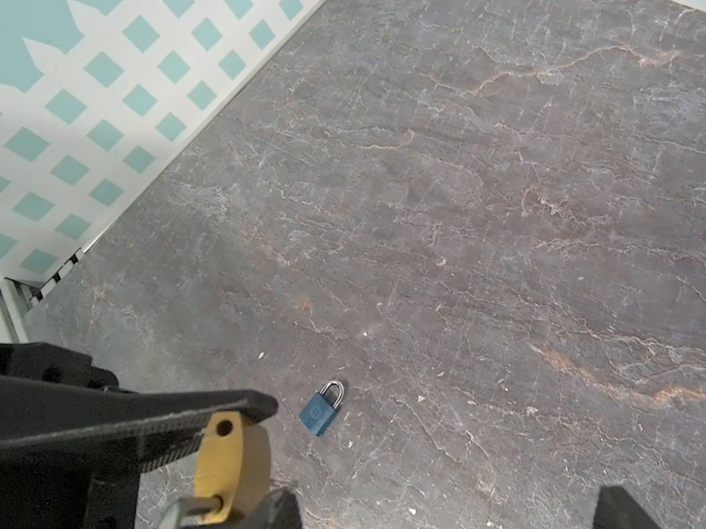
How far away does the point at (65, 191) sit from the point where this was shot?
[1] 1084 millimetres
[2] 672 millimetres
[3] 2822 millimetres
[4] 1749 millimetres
2
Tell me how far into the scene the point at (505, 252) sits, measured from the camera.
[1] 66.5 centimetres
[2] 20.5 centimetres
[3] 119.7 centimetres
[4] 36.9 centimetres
4
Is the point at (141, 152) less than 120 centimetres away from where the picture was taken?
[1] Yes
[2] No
1
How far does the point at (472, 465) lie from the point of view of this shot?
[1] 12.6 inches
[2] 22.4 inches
1
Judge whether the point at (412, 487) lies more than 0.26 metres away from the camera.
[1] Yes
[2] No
1
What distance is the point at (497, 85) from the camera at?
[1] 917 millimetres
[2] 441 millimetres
2
